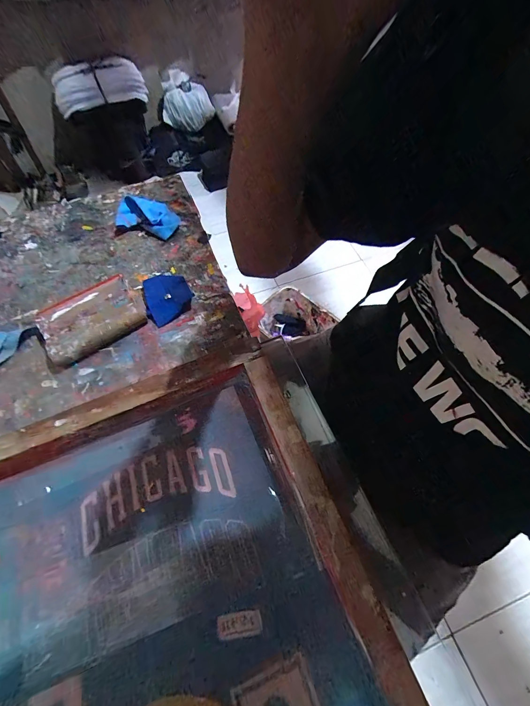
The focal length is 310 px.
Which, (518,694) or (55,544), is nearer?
(55,544)

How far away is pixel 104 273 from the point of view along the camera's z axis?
19.20 inches

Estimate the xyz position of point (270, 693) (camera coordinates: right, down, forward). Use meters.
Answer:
(0.005, 0.287, 0.258)

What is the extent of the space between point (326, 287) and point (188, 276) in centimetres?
44.9

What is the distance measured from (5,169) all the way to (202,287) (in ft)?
6.319

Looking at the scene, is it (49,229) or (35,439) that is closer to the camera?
(35,439)

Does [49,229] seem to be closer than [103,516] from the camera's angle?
No

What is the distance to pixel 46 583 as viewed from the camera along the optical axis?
29.8cm

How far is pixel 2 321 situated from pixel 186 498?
0.385 m

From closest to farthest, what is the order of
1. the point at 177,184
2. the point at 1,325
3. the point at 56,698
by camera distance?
the point at 56,698 < the point at 1,325 < the point at 177,184

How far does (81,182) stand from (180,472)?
5.642 ft

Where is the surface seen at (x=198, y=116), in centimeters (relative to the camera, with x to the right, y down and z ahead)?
(-32.2, -114.1, 147.5)

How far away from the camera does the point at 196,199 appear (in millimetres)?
1497

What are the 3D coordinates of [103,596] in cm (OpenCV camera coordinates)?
(-15.4, 23.3, 29.2)

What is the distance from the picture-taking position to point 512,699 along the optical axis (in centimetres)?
71.4

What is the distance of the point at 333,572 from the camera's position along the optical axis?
0.270 metres

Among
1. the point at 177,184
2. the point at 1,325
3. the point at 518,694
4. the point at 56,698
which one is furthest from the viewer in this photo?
the point at 518,694

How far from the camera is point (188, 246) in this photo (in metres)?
0.514

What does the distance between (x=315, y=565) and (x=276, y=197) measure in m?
0.339

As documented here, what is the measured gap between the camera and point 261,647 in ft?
0.891

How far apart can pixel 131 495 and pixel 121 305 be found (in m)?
0.248

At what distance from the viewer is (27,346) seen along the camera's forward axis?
428mm

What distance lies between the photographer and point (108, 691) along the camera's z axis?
0.260 m
